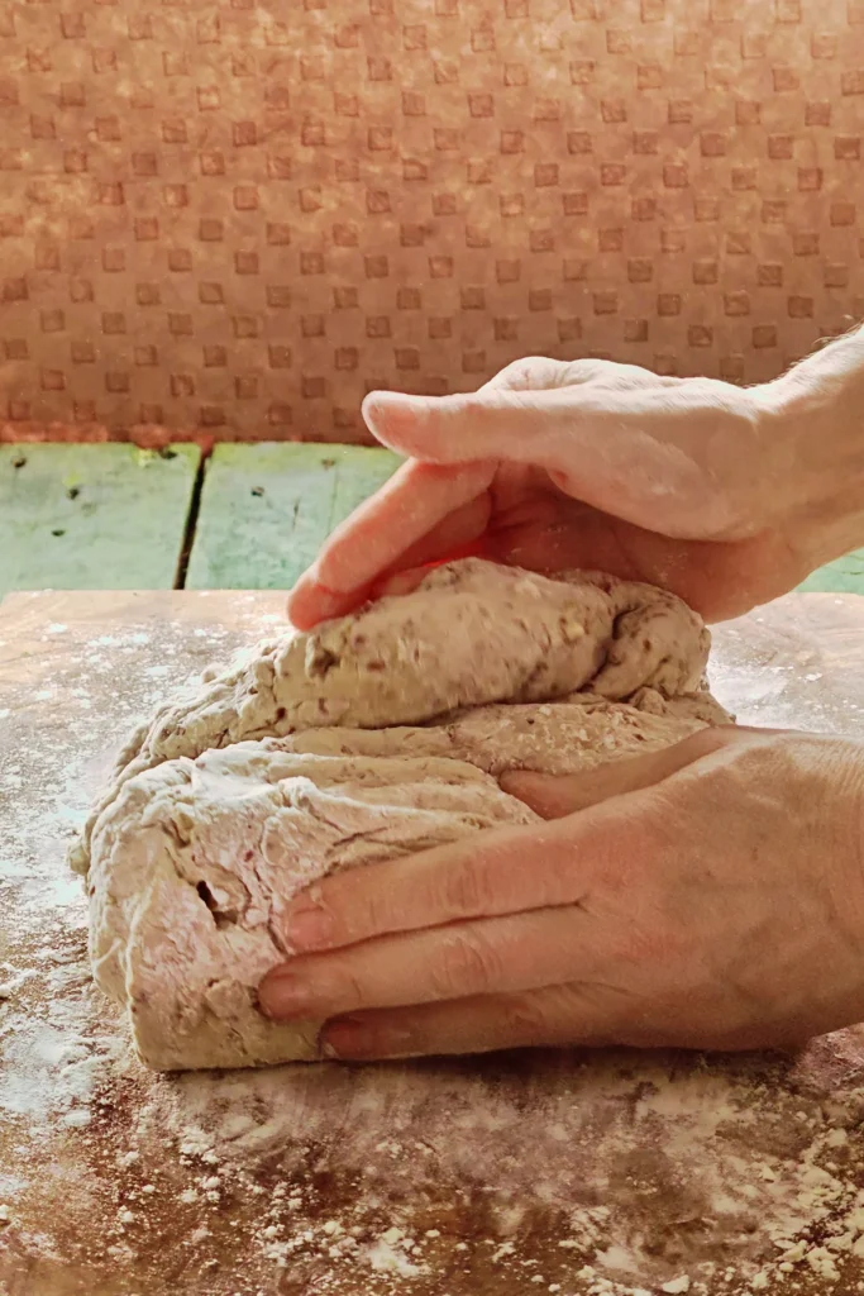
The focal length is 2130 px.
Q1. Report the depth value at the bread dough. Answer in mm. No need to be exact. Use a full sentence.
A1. The camera's distance to the bread dough comes out to 625 mm.

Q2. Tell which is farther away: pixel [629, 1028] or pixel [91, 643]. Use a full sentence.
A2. Comparing pixel [91, 643] and pixel [629, 1028], the more distant object is pixel [91, 643].

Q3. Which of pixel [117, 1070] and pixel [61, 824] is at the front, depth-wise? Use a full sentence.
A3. Depth-wise, of pixel [117, 1070] and pixel [61, 824], the nearer is pixel [117, 1070].

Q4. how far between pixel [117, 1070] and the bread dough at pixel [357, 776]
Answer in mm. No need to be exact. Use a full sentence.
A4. The direct distance between pixel [117, 1070] and the bread dough at pixel [357, 776] works out to 109 mm.

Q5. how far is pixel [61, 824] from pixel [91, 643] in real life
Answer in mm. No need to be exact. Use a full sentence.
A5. The 3D distance between pixel [91, 643] and pixel [61, 824] comes to 148 mm.

